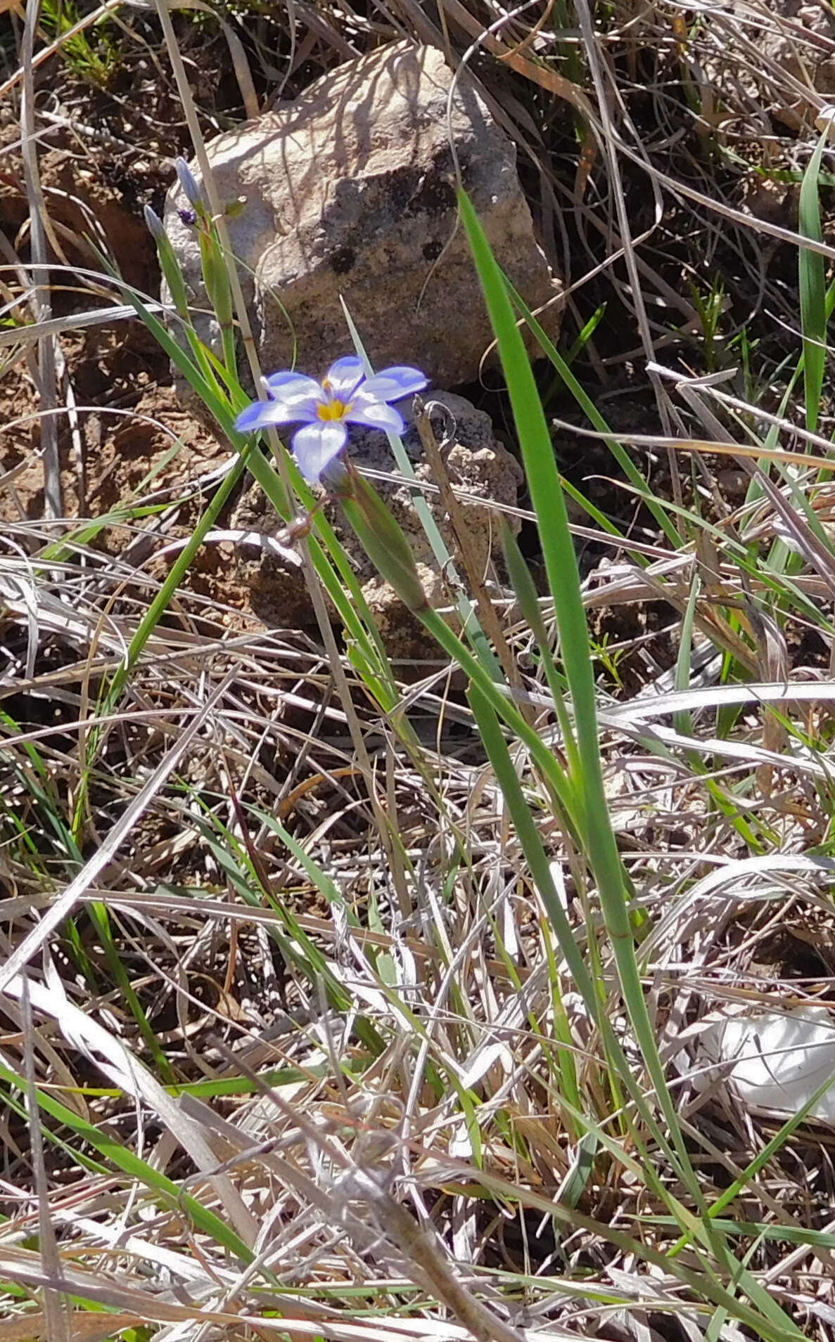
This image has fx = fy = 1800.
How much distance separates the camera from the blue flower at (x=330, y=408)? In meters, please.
0.211 meters
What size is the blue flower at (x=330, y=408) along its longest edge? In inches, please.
0.9 inches
